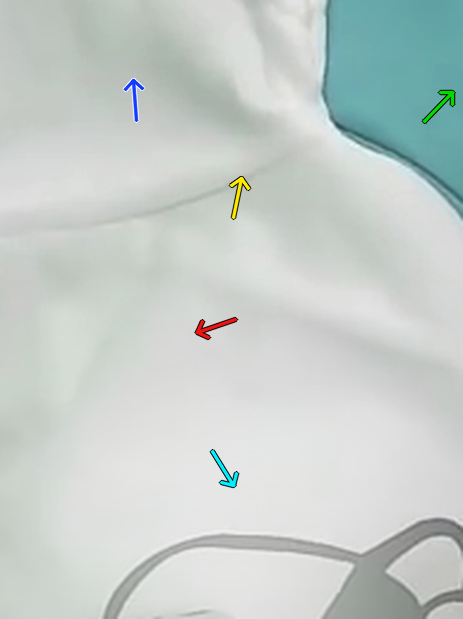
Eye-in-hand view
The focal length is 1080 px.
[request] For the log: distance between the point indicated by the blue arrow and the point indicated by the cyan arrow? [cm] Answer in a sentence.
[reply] distance from the point indicated by the blue arrow to the point indicated by the cyan arrow is roughly 8.8 centimetres
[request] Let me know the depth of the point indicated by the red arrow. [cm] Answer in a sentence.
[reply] The distance from the camera to the point indicated by the red arrow is 22.5 centimetres.
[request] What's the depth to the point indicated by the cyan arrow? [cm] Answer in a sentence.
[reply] The point indicated by the cyan arrow appears at a camera distance of 21.4 centimetres.
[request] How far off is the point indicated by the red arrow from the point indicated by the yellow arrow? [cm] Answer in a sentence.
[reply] The Euclidean distance from the point indicated by the yellow arrow to the point indicated by the red arrow measures 3.2 centimetres.
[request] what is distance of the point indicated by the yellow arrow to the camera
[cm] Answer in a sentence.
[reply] The distance from the camera to the point indicated by the yellow arrow is 22.5 centimetres.
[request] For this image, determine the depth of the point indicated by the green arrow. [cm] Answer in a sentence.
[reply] The photo places the point indicated by the green arrow at a depth of 22.0 centimetres.
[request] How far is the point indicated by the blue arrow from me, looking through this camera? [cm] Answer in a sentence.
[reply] The depth of the point indicated by the blue arrow is 23.9 centimetres.
